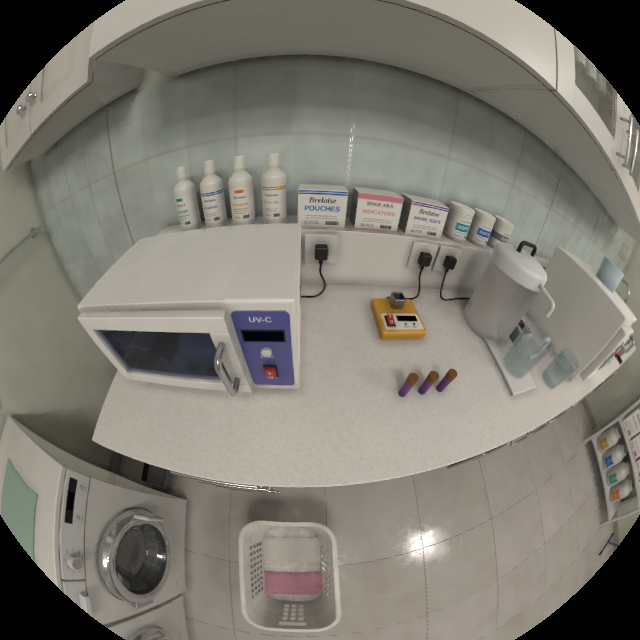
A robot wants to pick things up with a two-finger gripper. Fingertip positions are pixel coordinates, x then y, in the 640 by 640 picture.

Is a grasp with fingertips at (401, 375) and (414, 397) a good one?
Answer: Yes

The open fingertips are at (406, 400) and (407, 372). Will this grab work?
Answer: Yes

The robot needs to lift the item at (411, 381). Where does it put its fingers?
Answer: [[398, 380], [416, 392]]

